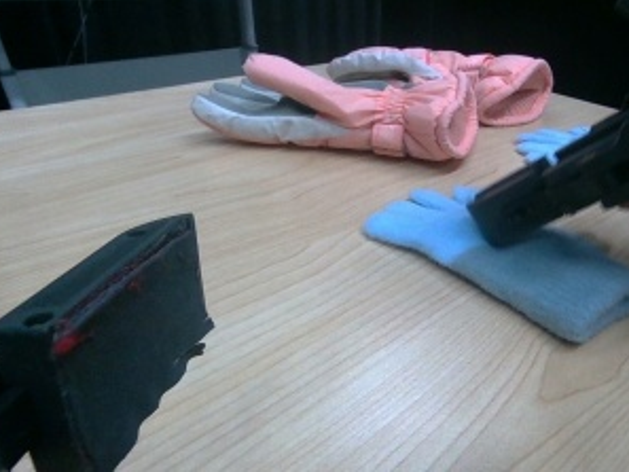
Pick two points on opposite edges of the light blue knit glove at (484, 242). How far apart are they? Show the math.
Physical span ~ 12.5 cm
Endpoints: (405, 201), (625, 316)
Span in the image = sqrt((625 - 405)**2 + (316 - 201)**2) = 248 px
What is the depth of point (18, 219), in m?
0.247
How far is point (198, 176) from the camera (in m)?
0.301
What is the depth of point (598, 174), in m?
0.170
